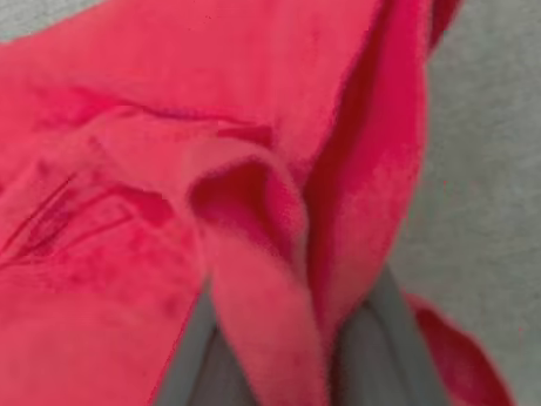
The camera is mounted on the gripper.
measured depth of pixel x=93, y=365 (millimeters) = 185
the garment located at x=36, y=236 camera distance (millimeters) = 190
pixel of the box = not in the image
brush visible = no
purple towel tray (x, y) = not found
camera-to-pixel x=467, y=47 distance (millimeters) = 156
